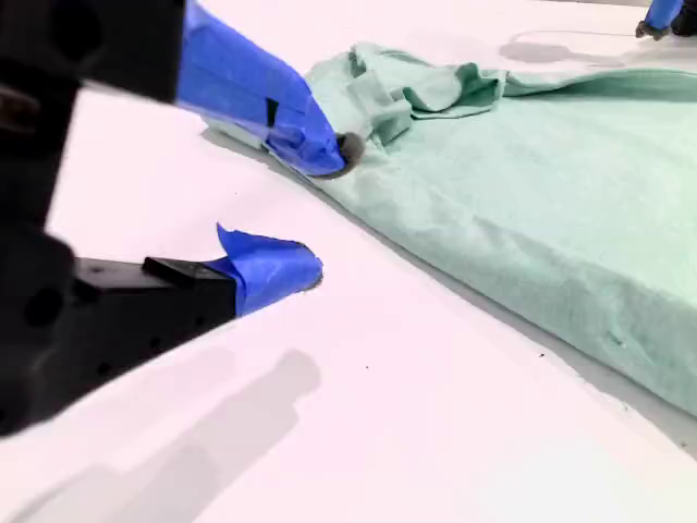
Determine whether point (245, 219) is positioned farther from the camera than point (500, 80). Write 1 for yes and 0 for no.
0
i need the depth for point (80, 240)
Roughly 19.6 cm.
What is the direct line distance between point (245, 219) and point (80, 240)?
Roughly 6.6 cm.
